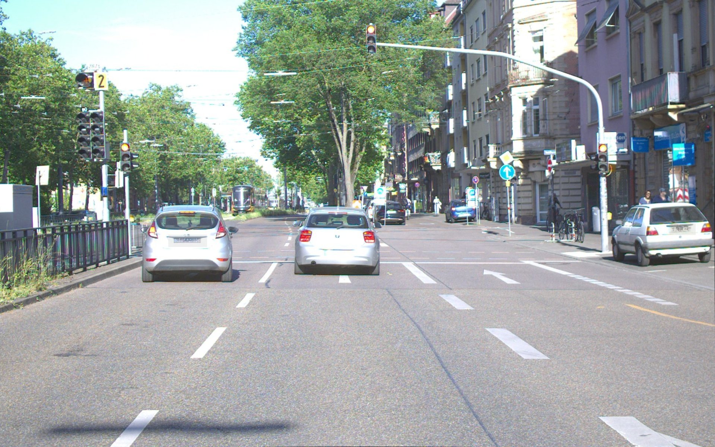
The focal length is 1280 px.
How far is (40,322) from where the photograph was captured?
51.6 feet

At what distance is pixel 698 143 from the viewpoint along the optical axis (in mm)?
38935

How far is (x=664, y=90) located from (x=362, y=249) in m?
19.0

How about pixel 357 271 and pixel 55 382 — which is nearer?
pixel 55 382

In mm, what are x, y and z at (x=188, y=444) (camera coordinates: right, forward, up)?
(-1062, 8138, -1429)

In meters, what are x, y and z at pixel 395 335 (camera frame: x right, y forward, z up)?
(0.46, 14.58, -1.32)

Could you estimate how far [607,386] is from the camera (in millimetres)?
10724

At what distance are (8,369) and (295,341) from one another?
11.2ft

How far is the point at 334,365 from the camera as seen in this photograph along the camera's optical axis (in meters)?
11.8

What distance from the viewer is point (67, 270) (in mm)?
22561

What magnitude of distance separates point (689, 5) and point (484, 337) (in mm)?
28839

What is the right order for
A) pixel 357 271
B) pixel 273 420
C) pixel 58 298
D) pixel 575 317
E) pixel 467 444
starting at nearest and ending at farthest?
pixel 467 444 < pixel 273 420 < pixel 575 317 < pixel 58 298 < pixel 357 271

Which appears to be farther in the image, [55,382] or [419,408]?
[55,382]

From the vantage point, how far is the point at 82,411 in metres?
9.25

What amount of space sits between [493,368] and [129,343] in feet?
13.5

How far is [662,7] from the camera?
43144mm

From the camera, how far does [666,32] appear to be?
143 ft

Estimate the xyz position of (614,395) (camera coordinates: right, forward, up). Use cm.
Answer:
(209, 1025, -141)

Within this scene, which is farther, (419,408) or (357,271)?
(357,271)

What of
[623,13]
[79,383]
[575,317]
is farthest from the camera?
[623,13]

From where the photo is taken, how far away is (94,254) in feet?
83.0

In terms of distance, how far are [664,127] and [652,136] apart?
1.62 feet

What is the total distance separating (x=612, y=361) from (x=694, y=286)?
40.3 ft
